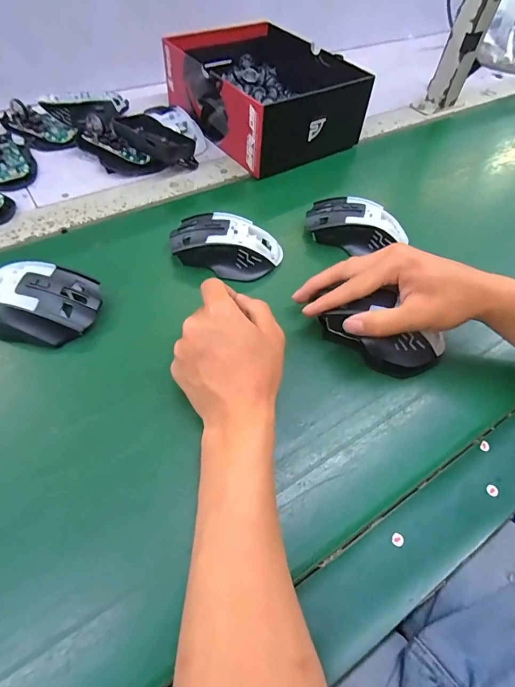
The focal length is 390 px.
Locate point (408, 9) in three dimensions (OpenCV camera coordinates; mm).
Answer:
(332, -733, 860)

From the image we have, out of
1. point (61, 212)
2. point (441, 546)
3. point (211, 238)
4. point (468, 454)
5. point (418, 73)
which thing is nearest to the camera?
point (441, 546)

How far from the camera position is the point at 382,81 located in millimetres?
777

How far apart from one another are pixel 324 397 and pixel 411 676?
0.267m

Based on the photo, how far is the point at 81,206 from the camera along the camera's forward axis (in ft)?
1.489

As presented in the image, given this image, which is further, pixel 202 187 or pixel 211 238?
pixel 202 187

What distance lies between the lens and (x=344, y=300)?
0.332 metres

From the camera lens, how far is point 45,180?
0.478m

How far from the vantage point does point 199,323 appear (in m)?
0.282

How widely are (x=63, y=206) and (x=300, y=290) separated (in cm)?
29.7

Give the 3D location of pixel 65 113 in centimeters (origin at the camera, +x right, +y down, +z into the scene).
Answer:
(-25.3, -30.3, 51.7)

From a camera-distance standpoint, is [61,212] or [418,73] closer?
[61,212]

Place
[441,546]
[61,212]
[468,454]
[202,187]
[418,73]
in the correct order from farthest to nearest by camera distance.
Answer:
1. [418,73]
2. [202,187]
3. [61,212]
4. [468,454]
5. [441,546]

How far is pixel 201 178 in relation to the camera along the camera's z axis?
501mm

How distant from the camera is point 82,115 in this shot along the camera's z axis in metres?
0.520

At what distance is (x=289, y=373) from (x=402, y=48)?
0.865 meters

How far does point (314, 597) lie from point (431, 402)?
184 mm

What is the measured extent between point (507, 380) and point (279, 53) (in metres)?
0.572

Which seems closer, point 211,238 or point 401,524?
point 401,524

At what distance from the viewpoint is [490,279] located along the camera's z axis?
0.309 metres

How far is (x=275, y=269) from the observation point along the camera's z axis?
41.0 cm

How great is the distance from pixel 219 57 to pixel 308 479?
2.101ft

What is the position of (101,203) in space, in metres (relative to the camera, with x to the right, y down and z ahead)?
(-0.183, -0.164, 0.458)
